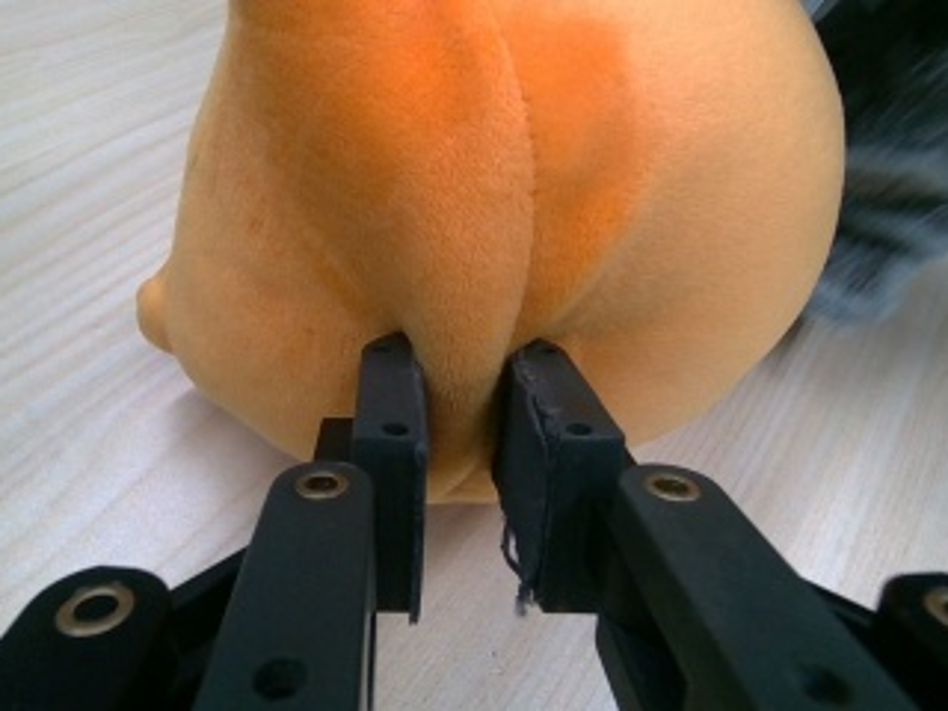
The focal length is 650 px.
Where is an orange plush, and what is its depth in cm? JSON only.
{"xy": [496, 173], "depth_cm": 8.2}
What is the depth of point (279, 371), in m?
0.107
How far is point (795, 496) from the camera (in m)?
0.172
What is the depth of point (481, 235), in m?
0.085
